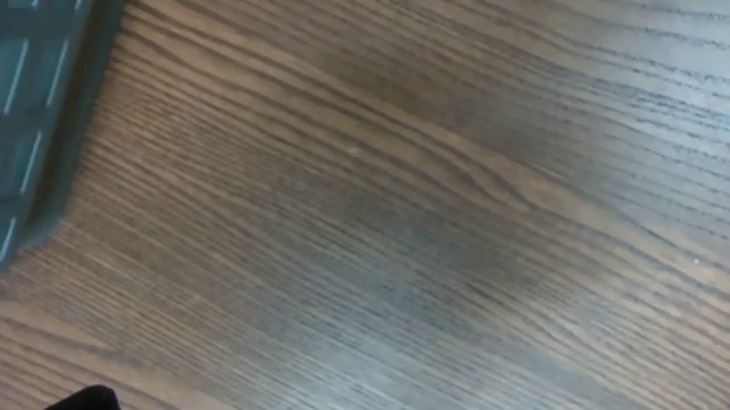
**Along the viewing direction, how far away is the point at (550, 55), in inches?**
9.5 in.

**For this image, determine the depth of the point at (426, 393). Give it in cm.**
28.3 cm.

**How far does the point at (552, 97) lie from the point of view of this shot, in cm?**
24.3 cm.

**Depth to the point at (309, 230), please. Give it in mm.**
281 mm.

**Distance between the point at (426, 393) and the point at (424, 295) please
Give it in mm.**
46 mm.

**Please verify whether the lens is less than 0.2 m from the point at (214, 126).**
No.

